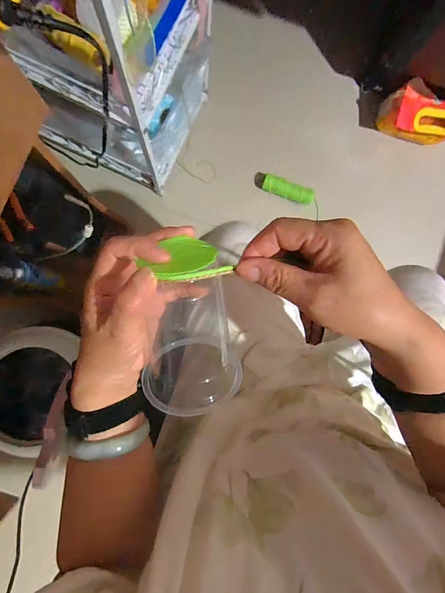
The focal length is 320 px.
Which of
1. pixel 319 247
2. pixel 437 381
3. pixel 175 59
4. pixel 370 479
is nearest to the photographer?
pixel 319 247

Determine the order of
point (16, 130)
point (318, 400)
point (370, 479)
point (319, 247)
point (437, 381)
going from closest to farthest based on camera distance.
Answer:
point (319, 247), point (437, 381), point (370, 479), point (16, 130), point (318, 400)

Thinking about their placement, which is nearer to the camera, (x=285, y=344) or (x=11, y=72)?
(x=11, y=72)

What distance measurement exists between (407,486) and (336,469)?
0.179 ft

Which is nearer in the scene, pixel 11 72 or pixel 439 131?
pixel 11 72

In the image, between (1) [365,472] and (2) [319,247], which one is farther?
(1) [365,472]

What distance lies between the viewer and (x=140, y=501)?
0.927 feet

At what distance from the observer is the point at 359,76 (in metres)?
0.955

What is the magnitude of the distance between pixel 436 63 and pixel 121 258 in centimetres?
103.2

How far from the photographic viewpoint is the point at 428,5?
760 mm

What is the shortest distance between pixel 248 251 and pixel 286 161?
1023 millimetres

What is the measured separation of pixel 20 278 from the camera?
25.53 inches

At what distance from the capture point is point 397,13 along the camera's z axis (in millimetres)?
812

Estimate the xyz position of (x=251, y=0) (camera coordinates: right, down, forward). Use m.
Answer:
(0.085, -0.854, 0.926)

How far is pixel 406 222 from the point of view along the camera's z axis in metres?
1.098

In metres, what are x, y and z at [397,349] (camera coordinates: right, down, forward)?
(0.115, 0.035, 0.210)

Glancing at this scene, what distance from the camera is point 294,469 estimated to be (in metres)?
0.293

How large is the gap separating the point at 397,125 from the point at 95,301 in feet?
3.318

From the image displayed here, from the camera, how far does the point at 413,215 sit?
42.55 inches

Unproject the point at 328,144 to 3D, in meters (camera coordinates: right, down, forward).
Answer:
(0.362, -0.520, 1.095)

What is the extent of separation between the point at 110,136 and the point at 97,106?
6.47 inches

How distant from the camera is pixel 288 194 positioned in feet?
3.095

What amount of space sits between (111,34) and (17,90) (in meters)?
0.159
